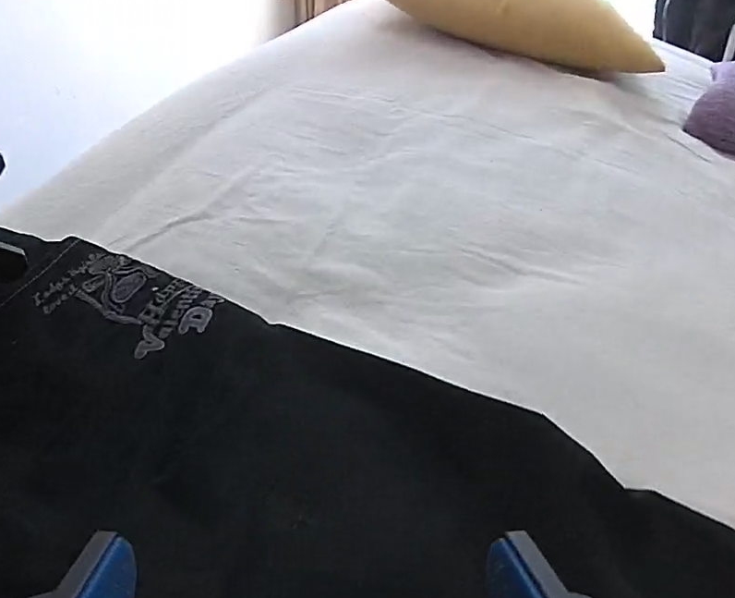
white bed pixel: (x=491, y=226)
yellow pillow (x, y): (x=519, y=14)
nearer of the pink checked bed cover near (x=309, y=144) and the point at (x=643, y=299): Not in this picture
